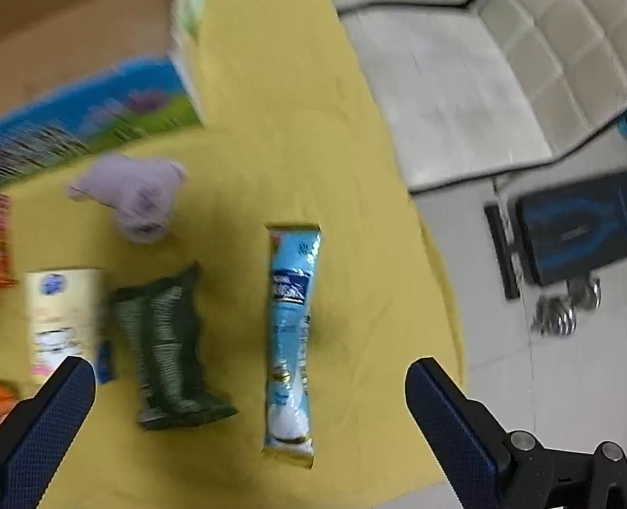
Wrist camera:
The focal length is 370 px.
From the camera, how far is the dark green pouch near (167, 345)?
Around 0.231 metres.
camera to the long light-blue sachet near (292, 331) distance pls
Around 0.256 metres.
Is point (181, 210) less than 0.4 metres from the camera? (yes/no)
Yes.
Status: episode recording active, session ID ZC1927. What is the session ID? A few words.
ZC1927
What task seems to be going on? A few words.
Picking up items from a table
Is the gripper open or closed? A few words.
It is open
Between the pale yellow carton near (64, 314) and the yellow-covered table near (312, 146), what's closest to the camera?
The pale yellow carton.
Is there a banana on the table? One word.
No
